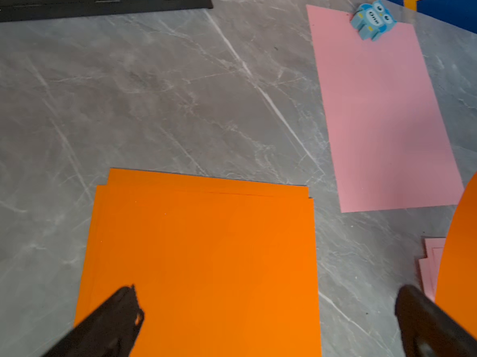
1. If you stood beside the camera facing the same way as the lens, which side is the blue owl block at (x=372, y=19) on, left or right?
Right.
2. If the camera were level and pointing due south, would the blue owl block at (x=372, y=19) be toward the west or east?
West.
